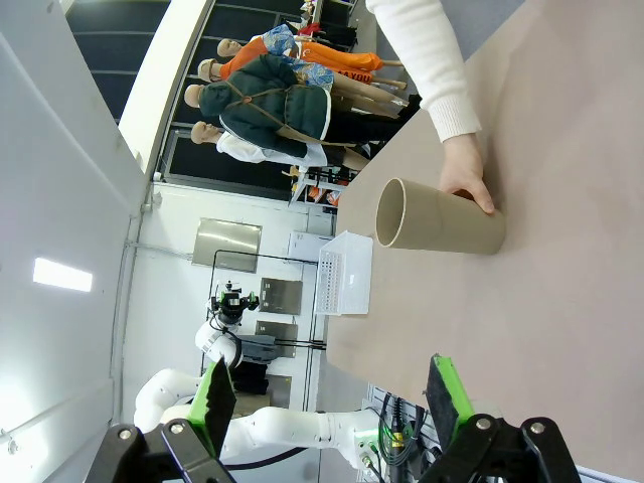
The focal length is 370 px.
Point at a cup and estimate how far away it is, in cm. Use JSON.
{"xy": [438, 215], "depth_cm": 40.5}
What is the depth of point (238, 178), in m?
4.215
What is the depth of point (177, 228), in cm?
402.0
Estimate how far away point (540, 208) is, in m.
0.378
